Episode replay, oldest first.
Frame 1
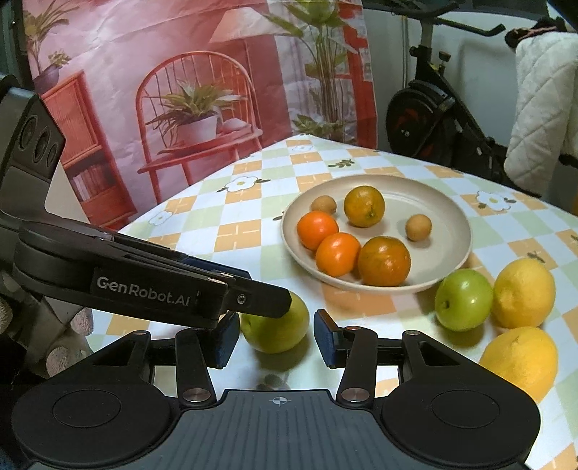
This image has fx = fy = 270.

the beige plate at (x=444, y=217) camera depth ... 255 mm.
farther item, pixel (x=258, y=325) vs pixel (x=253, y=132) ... Pixel (x=253, y=132).
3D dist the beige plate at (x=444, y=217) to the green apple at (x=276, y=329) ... 223 mm.
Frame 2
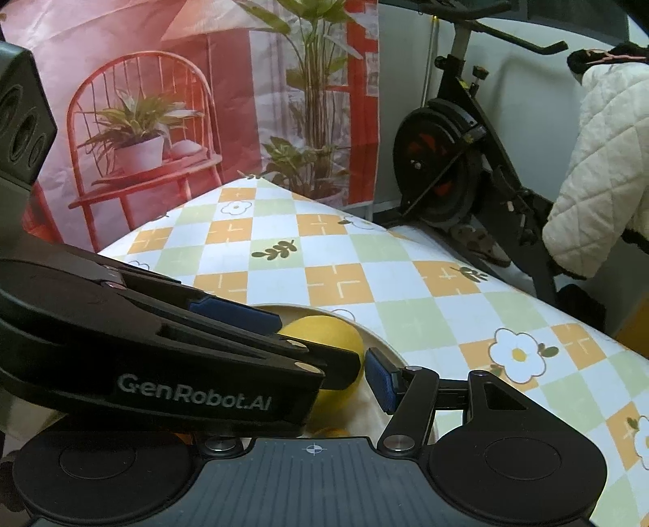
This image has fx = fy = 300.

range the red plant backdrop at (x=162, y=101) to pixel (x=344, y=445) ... 828 mm.
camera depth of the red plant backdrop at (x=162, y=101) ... 598 mm.
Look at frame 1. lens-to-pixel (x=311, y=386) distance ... 166 mm.
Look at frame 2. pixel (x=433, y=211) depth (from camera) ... 1093 mm.
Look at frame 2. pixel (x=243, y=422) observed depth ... 67 mm.
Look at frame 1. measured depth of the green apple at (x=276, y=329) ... 167 mm.
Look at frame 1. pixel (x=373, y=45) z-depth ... 1054 mm.
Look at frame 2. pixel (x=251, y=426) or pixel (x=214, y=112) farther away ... Pixel (x=214, y=112).
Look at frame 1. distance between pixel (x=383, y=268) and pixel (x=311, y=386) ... 99 mm.
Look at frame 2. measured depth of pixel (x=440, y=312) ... 244 mm.
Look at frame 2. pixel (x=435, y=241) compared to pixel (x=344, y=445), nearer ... Pixel (x=344, y=445).
